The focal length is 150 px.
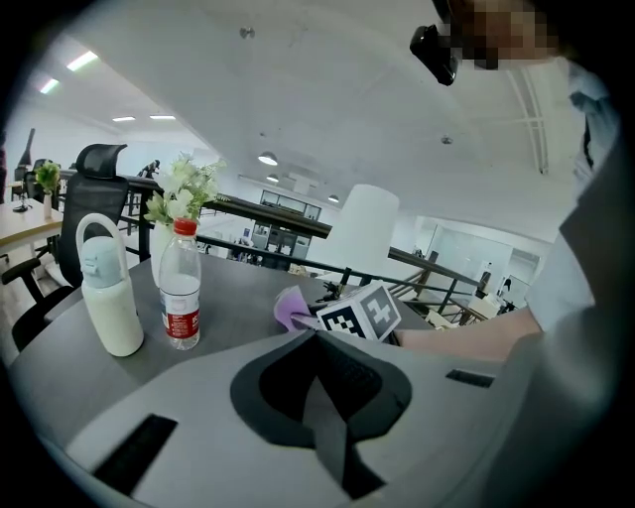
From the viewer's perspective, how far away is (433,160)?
2918 mm

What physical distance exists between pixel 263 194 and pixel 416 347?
24.508ft

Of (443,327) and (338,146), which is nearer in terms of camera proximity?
(443,327)

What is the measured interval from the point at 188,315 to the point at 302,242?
782.9cm

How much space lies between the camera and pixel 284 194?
6711 millimetres

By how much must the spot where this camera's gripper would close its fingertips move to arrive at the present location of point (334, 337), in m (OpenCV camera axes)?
(0.004, 0.005, -0.015)

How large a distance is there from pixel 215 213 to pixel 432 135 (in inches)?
262.76

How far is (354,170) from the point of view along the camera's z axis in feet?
15.230

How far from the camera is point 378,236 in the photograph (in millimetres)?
290

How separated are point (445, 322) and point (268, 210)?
1.368m

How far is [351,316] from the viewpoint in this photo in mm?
165

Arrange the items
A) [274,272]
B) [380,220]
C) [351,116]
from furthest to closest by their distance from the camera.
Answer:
[351,116]
[274,272]
[380,220]

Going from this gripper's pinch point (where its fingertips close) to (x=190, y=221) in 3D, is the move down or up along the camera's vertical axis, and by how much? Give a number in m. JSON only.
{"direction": "up", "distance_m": 0.098}

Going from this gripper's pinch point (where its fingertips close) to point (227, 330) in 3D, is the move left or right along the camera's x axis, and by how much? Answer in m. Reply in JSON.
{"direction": "left", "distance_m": 0.204}

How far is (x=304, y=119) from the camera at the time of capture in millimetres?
2860

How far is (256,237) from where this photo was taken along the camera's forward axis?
24.008ft

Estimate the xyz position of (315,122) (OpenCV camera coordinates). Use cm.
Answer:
(-6.2, -315.7, 292.0)

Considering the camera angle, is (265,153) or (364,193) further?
(265,153)

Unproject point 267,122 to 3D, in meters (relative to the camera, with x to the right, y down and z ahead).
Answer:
(-1.280, -3.350, 2.987)

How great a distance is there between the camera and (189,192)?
0.248m

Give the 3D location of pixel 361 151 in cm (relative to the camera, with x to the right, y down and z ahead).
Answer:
(124.6, -289.6, 366.2)

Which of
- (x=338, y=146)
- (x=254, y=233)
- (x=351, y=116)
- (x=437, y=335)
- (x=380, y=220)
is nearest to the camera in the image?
(x=437, y=335)

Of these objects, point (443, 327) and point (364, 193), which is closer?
point (364, 193)

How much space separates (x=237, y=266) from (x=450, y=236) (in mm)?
5796

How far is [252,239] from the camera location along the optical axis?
732.7cm

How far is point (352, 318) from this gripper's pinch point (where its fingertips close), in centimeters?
6.8

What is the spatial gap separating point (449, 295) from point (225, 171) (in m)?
6.807
